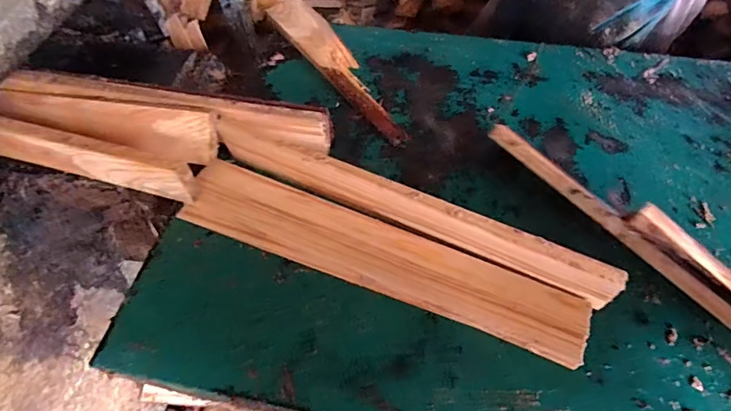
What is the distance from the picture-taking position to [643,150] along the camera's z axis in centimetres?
63.0

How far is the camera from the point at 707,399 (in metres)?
0.45

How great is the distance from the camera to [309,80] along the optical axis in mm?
761

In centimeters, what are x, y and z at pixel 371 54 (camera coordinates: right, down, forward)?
(1.1, -26.4, 77.3)

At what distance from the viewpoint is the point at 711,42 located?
4.388 feet

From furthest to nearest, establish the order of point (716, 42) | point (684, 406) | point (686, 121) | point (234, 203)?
point (716, 42)
point (686, 121)
point (234, 203)
point (684, 406)

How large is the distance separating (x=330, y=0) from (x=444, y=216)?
0.99 meters

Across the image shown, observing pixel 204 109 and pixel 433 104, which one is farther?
pixel 433 104

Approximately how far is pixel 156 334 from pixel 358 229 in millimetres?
261

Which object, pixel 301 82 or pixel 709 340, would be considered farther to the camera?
pixel 301 82

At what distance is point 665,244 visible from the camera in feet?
1.52

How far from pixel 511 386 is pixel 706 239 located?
0.33 meters

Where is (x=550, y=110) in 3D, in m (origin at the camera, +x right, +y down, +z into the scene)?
(0.293, -0.150, 0.685)

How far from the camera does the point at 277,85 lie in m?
0.74

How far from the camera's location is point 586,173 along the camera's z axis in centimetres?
61.3

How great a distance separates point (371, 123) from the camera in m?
0.68

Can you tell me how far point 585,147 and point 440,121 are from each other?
0.22 meters

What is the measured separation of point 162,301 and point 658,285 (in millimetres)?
594

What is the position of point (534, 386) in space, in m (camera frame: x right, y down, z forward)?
(0.180, 0.191, 0.466)

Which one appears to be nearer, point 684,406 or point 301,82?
point 684,406

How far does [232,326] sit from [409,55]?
0.52m

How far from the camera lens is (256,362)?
0.50 metres

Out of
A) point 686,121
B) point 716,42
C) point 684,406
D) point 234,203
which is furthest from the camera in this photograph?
point 716,42
